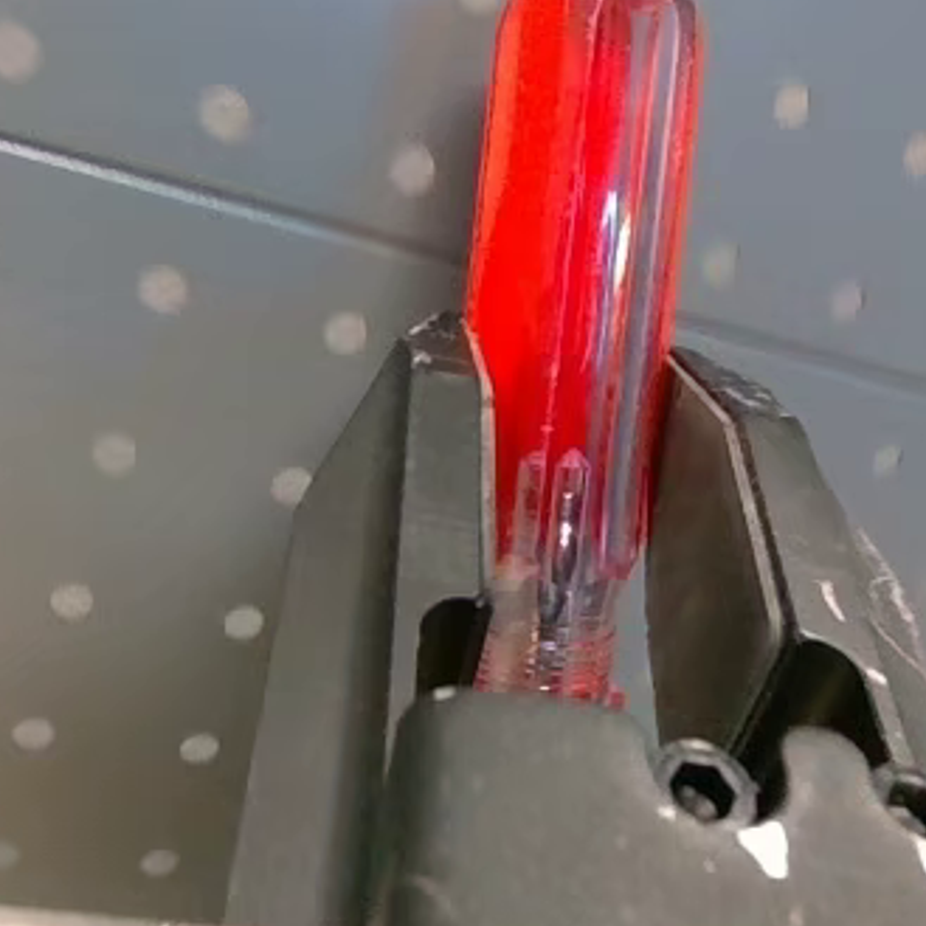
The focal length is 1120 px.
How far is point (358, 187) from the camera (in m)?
0.136
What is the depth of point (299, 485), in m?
0.150
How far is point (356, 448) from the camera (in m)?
0.098
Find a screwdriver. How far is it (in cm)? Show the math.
Location: (578, 254)
Opposite edges: (466, 321), (667, 345)
Apparent size = √((667 − 466)² + (345 − 321)²) = 202 px
Physical size ≈ 2.1 cm
Distance from the camera = focal length × physical size ÷ apparent size = 1120 × 2.1 ÷ 202 = 11.6 cm
